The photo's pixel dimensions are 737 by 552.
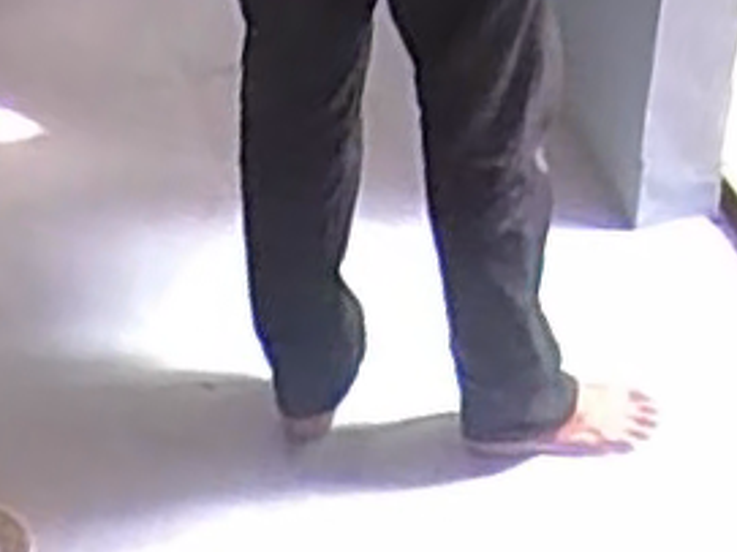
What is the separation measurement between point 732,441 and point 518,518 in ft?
0.977

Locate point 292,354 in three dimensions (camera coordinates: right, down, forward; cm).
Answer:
(-8.7, 9.0, 198.1)

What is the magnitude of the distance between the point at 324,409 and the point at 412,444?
10.9cm

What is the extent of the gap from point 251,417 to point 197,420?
77mm

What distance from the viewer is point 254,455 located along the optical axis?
2.089 meters

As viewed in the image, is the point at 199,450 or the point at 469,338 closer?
the point at 469,338

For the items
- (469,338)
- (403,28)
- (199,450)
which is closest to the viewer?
(403,28)

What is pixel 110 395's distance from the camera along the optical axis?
2099 millimetres

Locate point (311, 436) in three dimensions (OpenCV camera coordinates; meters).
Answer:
(-0.067, 0.188, 2.030)

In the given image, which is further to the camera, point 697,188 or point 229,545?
point 697,188

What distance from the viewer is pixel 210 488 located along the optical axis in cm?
215.5

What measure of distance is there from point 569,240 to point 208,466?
1.756 feet

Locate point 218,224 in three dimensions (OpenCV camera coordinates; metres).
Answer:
(-0.180, -0.062, 2.096)

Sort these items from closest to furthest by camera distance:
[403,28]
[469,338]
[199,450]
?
[403,28] < [469,338] < [199,450]

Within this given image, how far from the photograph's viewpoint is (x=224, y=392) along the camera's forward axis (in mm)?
2028

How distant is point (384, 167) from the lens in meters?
1.831

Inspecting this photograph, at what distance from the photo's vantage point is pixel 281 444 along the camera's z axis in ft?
6.775

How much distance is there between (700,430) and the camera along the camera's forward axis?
1996mm

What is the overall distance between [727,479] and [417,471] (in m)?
0.355

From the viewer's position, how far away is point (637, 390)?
2038mm

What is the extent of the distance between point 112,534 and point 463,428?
1.354 ft

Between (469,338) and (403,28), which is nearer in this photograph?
(403,28)

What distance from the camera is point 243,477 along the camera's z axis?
6.944 feet
